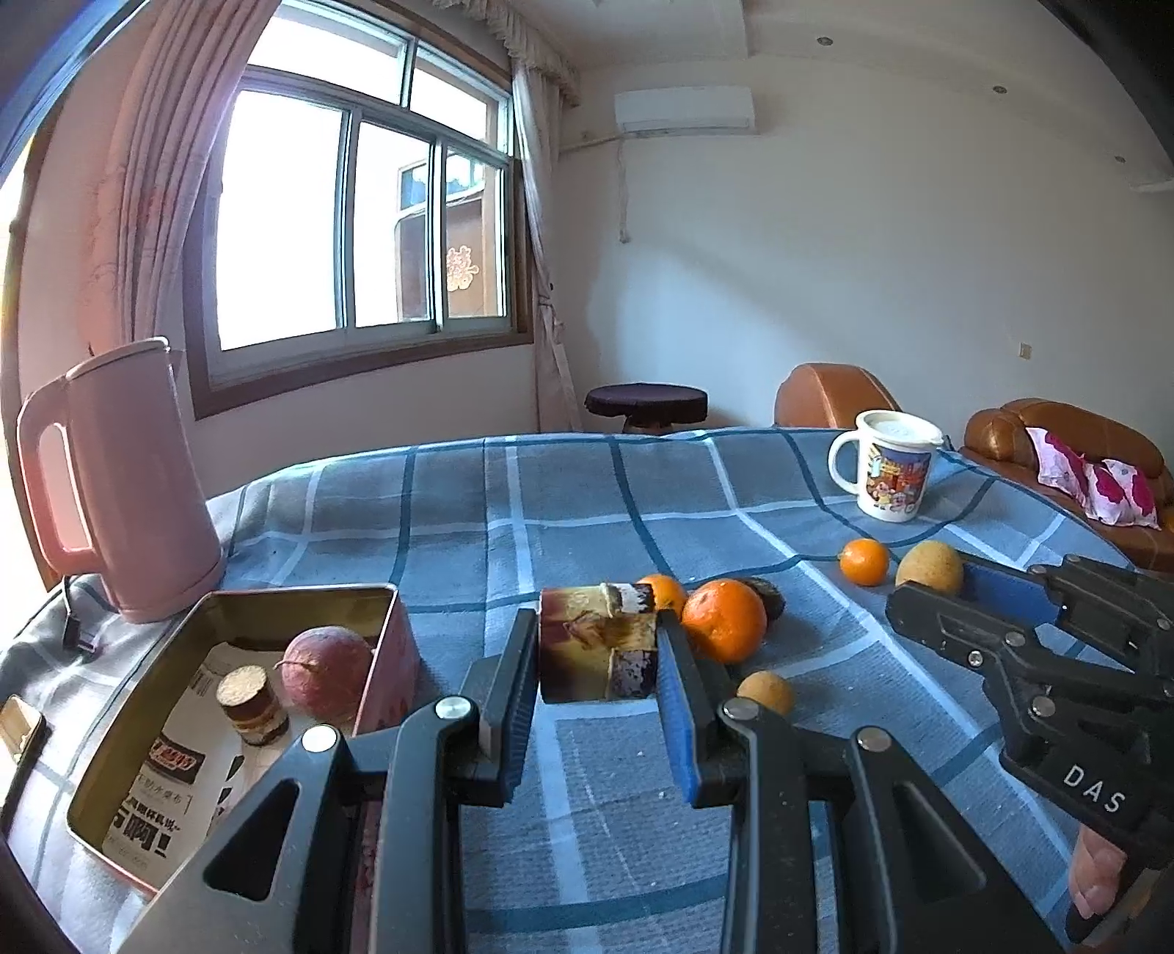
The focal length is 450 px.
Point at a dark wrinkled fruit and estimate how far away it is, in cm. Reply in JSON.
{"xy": [776, 597], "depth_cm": 25.8}
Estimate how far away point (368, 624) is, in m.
0.239
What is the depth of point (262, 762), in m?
0.152
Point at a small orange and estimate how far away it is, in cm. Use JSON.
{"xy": [723, 617], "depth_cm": 22.4}
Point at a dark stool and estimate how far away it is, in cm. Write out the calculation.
Location: (650, 409)
Opposite edges: (586, 408), (706, 408)
Size in the image = 706 - 586 = 120 px
Real size ≈ 59.2 cm
Depth = focal length · real size / size in the image = 450 · 59.2 / 120 = 222.0 cm
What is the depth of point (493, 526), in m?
0.386
